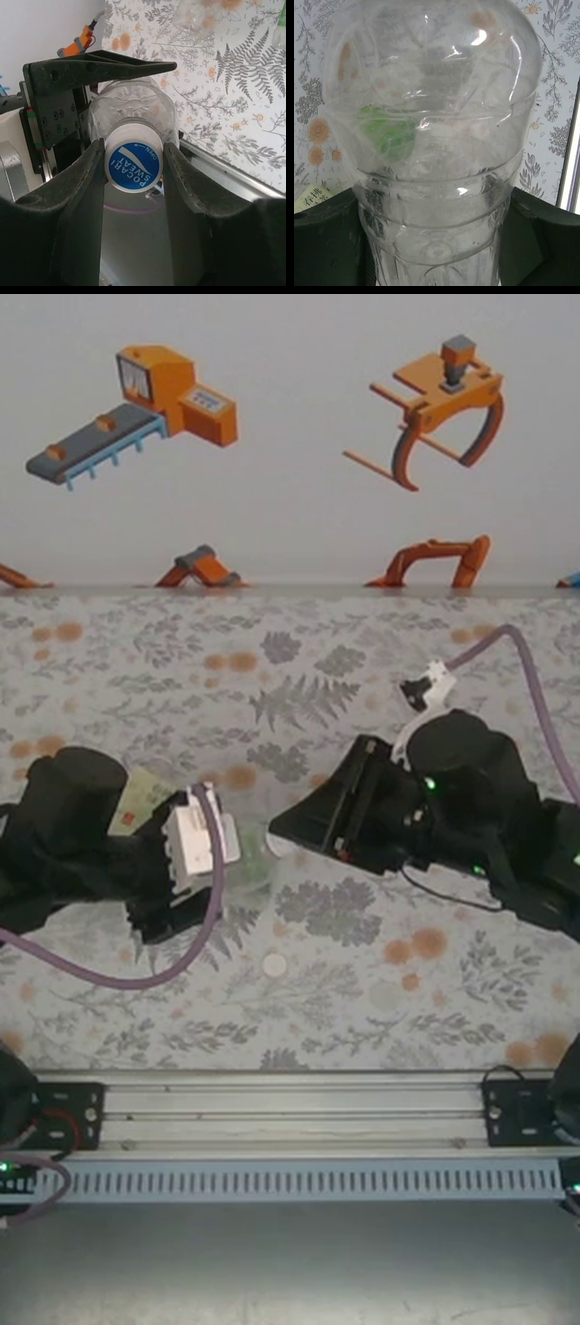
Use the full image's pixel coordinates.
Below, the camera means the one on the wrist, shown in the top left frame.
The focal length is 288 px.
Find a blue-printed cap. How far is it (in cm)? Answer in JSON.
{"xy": [132, 167], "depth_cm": 13.5}
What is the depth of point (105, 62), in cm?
22.2
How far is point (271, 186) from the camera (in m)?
0.404
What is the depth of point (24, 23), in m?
0.666
